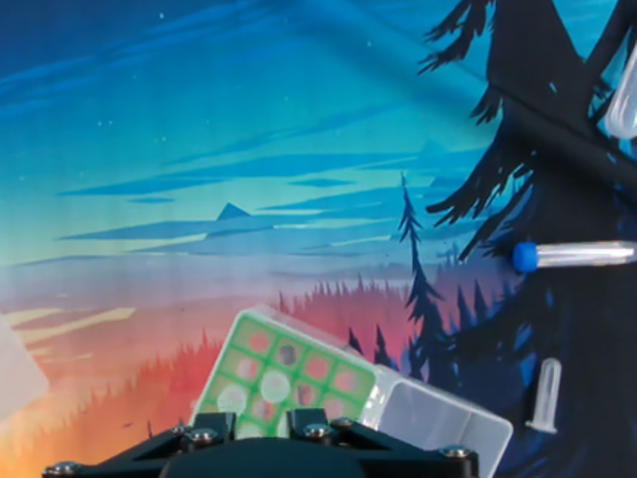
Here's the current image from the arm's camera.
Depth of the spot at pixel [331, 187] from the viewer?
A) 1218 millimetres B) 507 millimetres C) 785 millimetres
B
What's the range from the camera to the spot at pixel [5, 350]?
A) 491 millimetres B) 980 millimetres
A
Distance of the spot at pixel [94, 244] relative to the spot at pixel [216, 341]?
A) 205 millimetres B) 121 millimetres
B
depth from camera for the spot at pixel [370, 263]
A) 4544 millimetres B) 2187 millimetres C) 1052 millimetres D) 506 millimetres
D
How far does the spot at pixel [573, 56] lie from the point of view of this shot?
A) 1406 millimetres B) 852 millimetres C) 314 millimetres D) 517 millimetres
D
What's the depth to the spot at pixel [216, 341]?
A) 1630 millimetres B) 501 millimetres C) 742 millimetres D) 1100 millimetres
B
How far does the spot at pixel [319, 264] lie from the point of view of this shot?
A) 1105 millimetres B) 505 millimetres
B
